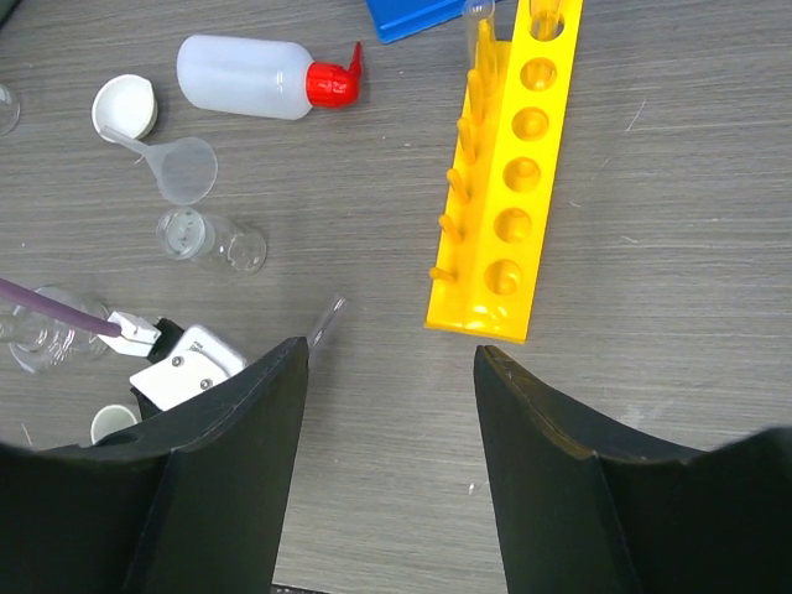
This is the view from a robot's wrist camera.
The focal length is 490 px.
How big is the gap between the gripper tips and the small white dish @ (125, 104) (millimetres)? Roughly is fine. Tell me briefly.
437 mm from the fingertips.
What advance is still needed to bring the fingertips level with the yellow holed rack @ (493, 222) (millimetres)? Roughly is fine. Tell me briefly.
Around 140 mm forward.
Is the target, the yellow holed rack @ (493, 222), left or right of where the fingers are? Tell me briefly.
Right for the yellow holed rack @ (493, 222).
